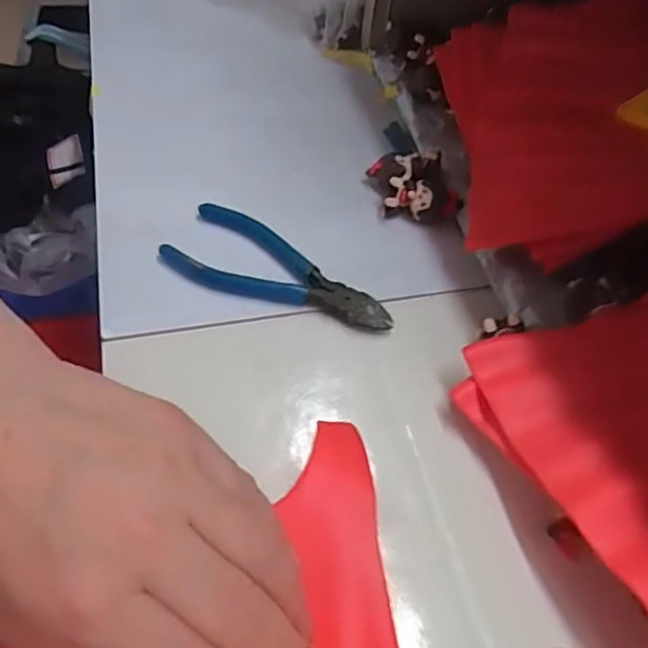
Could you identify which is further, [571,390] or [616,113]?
[616,113]

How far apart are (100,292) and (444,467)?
0.191 meters

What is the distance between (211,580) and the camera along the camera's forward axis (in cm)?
17.8

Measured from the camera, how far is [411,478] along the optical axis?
27.1 centimetres

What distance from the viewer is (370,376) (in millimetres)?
300

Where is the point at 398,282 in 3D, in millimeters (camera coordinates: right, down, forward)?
(41, -23, 339)

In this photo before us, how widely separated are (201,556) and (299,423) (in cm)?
10.9

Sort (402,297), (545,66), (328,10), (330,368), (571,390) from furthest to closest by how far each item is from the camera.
(328,10), (545,66), (402,297), (330,368), (571,390)

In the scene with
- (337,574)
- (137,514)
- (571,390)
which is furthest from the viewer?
(571,390)

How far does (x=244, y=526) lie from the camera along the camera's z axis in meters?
0.192

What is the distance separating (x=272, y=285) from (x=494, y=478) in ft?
0.476

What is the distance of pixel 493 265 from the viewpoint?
0.334 meters

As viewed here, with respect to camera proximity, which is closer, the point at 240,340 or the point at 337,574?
the point at 337,574

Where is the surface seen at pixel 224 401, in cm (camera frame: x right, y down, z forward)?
(-4.7, 3.6, 28.7)

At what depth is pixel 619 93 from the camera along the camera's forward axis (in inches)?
13.36

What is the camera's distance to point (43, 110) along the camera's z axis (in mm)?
608

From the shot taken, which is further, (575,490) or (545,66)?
(545,66)

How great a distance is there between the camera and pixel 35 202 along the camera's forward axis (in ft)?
1.921

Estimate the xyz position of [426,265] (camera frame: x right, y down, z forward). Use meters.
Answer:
(0.059, -0.034, 0.349)

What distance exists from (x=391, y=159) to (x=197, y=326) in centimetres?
15.9

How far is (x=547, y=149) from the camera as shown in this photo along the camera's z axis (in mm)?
334

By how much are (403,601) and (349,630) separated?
0.084ft

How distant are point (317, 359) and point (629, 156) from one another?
0.198 metres
